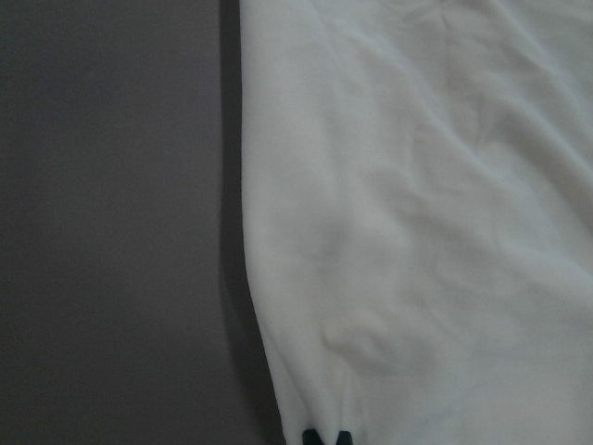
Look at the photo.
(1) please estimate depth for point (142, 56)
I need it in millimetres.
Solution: around 165 mm
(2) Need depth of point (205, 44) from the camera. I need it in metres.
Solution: around 0.169 m
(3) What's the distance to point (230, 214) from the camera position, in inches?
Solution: around 6.5 in
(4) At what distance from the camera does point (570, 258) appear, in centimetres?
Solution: around 17.7 cm
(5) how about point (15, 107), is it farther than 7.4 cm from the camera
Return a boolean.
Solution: true
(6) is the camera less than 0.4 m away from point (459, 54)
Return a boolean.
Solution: true
